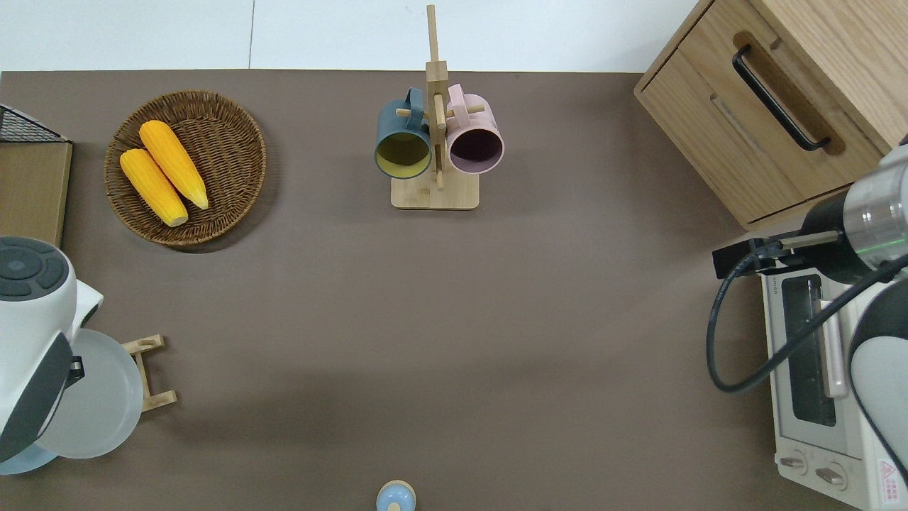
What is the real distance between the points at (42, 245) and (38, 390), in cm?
11.9
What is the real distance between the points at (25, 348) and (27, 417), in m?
0.053
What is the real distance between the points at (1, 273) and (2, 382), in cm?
8.2
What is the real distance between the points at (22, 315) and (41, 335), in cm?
2.5
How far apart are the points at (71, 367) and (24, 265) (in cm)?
26.7
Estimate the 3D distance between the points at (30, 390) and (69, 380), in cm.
26.1
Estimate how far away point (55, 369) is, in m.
0.408
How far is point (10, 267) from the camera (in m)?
0.386
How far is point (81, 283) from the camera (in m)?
0.550
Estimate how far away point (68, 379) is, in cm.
60.0
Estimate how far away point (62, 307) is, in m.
0.419
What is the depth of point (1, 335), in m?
0.374
